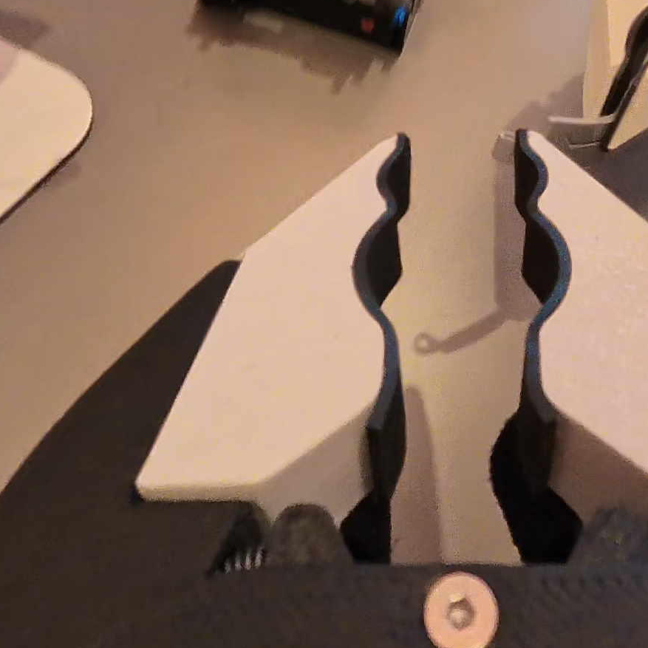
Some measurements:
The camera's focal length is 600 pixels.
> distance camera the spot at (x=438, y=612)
2.2 inches
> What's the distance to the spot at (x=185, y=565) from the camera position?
2.6 inches
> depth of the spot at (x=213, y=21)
11.6 inches
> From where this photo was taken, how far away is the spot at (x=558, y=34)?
12.0 inches
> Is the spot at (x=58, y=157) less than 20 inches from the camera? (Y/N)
Y
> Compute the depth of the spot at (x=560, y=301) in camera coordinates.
3.2 inches
